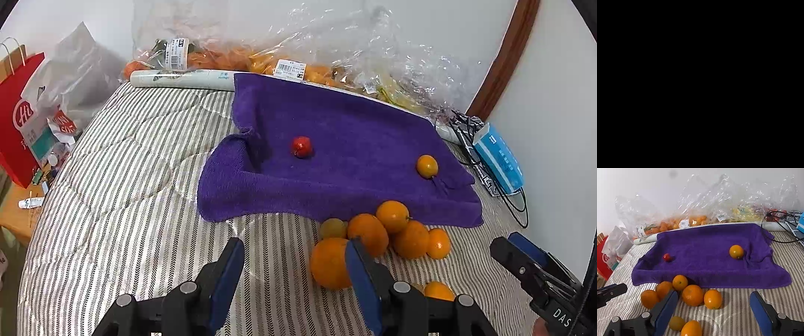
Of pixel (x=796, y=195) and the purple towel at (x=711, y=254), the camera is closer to the purple towel at (x=711, y=254).
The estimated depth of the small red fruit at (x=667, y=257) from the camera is 13 in.
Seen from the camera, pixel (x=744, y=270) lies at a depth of 8 in.
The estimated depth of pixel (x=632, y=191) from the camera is 20 in.
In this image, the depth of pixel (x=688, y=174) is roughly 17 in.
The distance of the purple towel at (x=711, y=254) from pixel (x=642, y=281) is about 8 in.
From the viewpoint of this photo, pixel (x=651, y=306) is 8 in away.
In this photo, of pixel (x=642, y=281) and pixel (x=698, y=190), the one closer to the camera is pixel (x=642, y=281).
